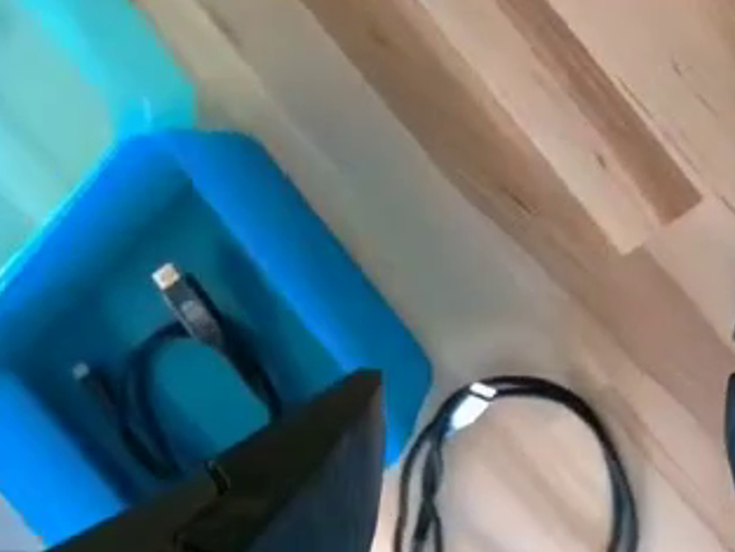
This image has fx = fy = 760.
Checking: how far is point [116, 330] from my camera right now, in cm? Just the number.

48.8

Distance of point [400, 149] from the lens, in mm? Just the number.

369

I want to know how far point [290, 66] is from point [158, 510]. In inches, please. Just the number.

13.2

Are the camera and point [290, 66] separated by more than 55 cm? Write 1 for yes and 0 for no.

0

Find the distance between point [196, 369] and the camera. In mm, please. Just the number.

472

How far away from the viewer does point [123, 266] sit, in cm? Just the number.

46.8

